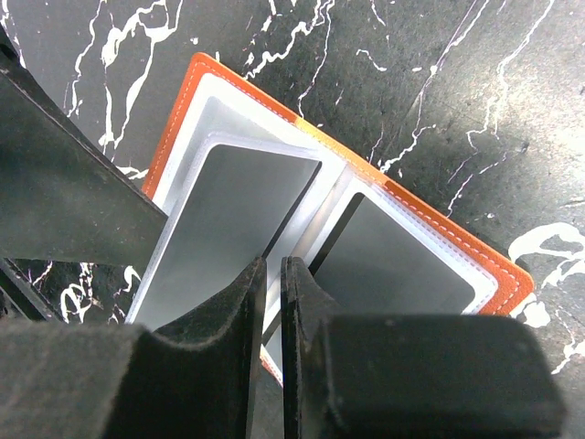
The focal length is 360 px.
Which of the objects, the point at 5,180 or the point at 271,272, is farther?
the point at 271,272

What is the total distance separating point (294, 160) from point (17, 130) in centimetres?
8.4

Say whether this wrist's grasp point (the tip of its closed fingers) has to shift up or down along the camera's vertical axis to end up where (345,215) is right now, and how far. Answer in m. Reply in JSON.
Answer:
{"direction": "up", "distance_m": 0.020}

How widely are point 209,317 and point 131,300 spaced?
152 millimetres

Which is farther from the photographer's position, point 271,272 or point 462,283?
point 271,272

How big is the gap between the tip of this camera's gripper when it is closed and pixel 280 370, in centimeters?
5.7

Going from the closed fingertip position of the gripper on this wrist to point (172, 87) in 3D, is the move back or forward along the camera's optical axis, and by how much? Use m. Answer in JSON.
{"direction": "forward", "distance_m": 0.024}

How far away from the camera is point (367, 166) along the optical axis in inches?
5.33

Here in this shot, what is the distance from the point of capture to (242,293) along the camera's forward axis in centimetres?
10.1

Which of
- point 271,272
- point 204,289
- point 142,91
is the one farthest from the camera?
point 142,91

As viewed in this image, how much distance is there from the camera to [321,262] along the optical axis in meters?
0.145

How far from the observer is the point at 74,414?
2.9 centimetres

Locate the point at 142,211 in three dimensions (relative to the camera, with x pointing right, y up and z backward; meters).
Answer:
(-0.046, 0.003, -0.109)

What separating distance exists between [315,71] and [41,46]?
0.604 ft

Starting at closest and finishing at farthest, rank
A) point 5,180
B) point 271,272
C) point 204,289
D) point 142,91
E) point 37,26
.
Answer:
point 5,180
point 204,289
point 271,272
point 142,91
point 37,26

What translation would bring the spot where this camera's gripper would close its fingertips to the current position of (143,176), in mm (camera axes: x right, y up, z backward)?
(-72, 42, -43)

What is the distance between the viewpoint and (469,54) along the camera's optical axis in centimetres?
11.5

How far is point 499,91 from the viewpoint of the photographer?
0.113 m

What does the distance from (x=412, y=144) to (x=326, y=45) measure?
0.050 metres

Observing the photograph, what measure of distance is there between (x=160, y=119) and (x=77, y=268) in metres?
0.124

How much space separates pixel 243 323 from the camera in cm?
8.5

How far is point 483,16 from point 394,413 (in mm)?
126

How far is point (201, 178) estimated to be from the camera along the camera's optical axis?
0.098 meters

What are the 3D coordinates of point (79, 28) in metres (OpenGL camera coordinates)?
(-0.118, 0.107, -0.197)

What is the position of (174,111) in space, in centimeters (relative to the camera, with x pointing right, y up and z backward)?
(-5.8, 5.4, -17.4)

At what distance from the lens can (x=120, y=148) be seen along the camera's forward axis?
197mm
